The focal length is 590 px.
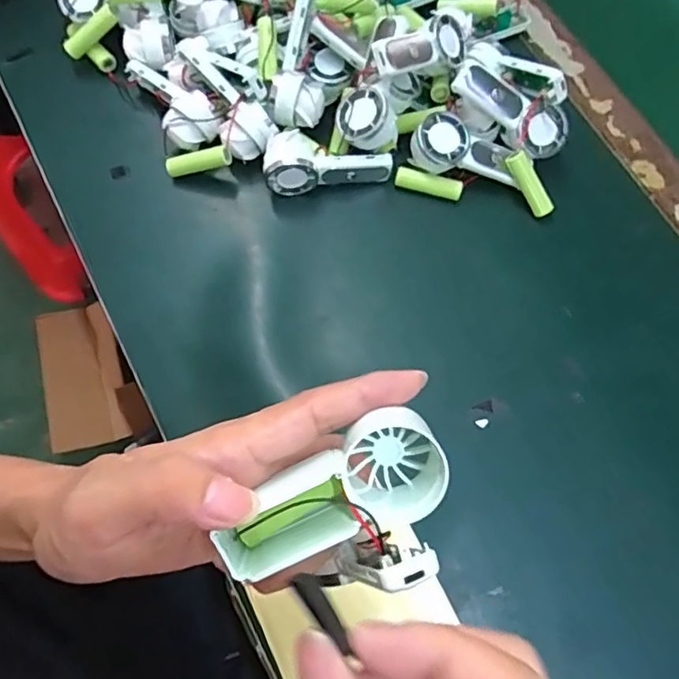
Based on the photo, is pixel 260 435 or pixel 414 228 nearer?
pixel 260 435

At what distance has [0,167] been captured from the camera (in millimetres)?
934

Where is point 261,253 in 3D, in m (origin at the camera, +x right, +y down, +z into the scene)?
(-0.057, -0.064, 0.436)

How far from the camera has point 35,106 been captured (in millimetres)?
509

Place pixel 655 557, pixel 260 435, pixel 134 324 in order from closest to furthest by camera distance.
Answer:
pixel 260 435 → pixel 655 557 → pixel 134 324

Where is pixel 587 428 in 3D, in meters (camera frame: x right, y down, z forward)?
(0.167, 0.060, 0.399)

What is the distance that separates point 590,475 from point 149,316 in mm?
323

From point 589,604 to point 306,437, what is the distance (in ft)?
0.80

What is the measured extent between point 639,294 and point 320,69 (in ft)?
0.96

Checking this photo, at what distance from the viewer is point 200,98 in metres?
0.44

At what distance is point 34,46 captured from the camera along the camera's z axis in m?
0.51

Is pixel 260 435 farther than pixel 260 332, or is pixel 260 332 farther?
pixel 260 332

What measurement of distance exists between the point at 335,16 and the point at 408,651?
1.400ft

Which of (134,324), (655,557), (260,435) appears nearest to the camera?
(260,435)

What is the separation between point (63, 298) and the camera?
1.27 m

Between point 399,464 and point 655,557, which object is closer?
point 399,464

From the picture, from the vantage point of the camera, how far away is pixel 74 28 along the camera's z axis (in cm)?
48.6

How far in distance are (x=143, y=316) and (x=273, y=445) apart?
235mm

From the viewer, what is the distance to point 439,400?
401mm

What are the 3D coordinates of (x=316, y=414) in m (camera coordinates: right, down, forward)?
(-0.009, 0.029, 0.234)

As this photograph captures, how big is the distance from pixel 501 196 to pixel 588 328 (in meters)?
0.12

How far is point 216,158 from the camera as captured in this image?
0.44 m

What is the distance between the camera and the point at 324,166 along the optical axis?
432 mm
